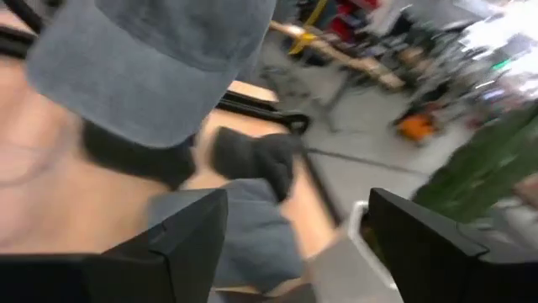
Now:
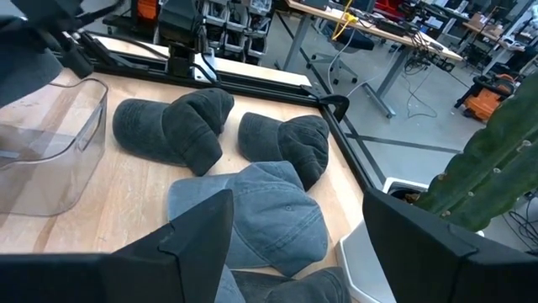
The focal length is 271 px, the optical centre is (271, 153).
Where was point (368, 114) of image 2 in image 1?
[318, 128]
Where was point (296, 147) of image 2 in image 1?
[269, 165]
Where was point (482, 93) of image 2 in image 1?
[411, 117]
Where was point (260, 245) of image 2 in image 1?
[241, 263]
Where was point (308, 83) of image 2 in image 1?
[274, 99]
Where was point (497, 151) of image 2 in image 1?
[451, 186]
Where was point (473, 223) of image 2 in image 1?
hidden
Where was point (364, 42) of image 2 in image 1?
[316, 59]
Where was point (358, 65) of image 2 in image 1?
[310, 80]
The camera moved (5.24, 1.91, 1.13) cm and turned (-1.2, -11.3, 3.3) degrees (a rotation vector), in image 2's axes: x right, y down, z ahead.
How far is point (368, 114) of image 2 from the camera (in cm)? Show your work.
Match in image 1: (318, 128)
Lens distortion: small
Without the rotation = (318, 128) rotated by (1.2, 11.3, -3.3) degrees = (374, 116)
Shift in x = 374 - 368 = 6 px, too small to triangulate
Estimated depth ≈ 285.1 cm
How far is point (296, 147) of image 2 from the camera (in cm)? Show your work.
Match in image 1: (269, 165)
Lens distortion: small
Without the rotation = (269, 165) rotated by (1.2, 11.3, -3.3) degrees = (324, 158)
Shift in x = 324 - 296 = 28 px
Pixels from centre = 324 - 271 = 53 px
Depth = (focal length * move right - pixels from centre * move ahead) / shift = (271 * 5.24 - 53 * 1.13) / 28 = (1420.04 - 59.89) / 28 = 1360.15 / 28 = 48.6 cm
